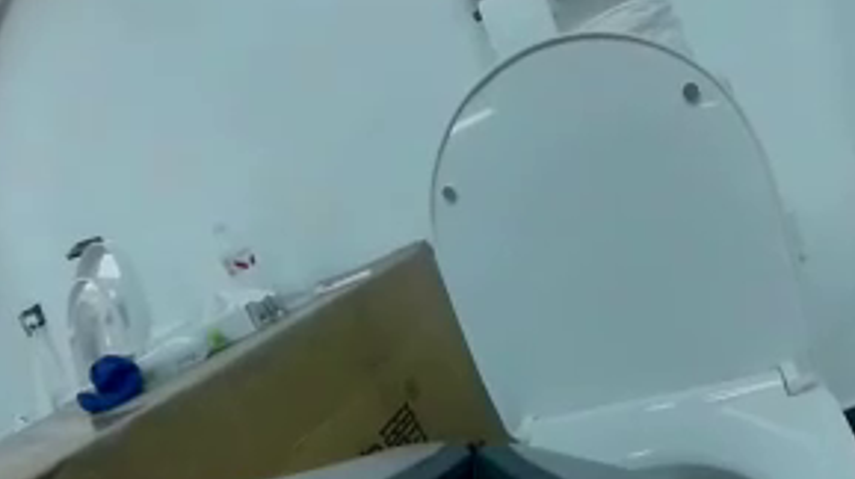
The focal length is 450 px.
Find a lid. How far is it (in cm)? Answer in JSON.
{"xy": [613, 246], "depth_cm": 43.6}
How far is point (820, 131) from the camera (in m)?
0.605
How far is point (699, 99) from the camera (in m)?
0.385
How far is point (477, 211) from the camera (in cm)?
49.3
